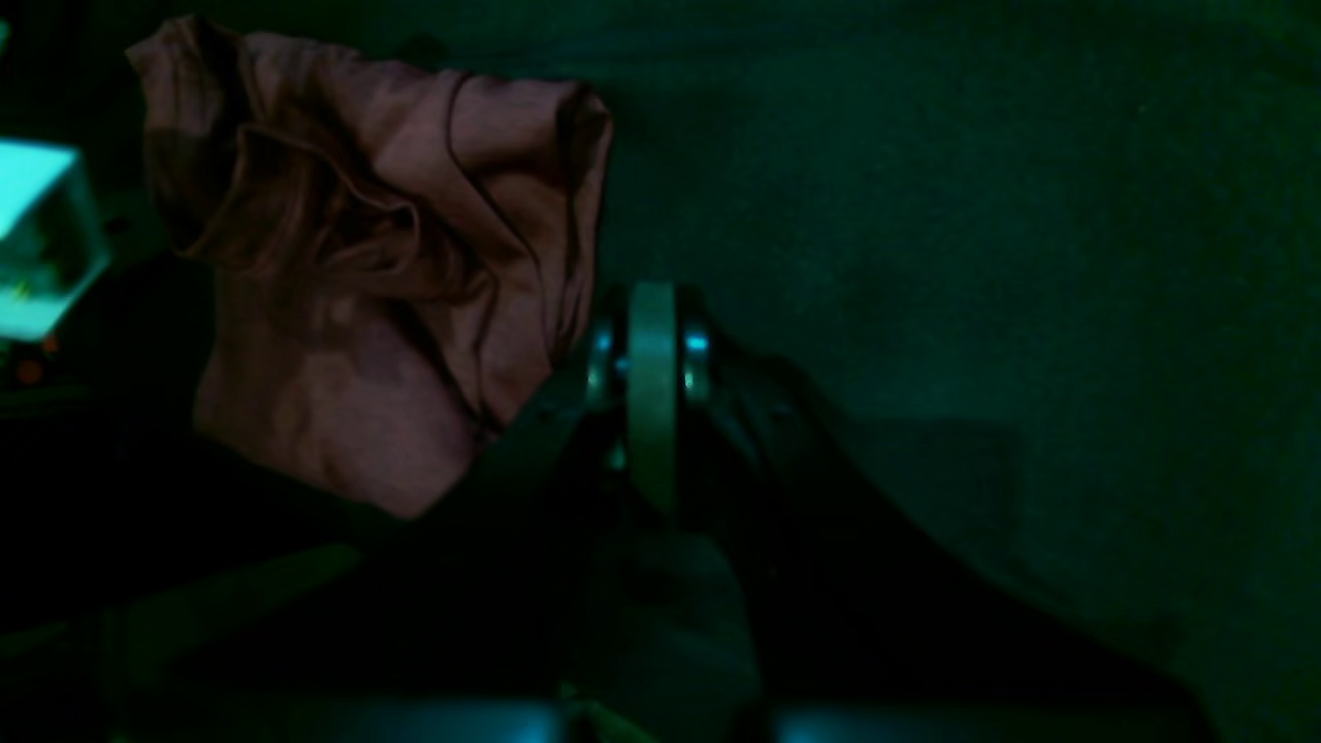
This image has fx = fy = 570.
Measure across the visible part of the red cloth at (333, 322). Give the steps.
Physical size ≈ 18.3 cm
Endpoints: (307, 482), (378, 61)
Size in pixels = √((378 - 307)² + (482 - 61)²) = 427 px
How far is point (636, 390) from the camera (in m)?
0.093
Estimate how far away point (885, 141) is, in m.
0.170
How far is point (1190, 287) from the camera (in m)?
0.141
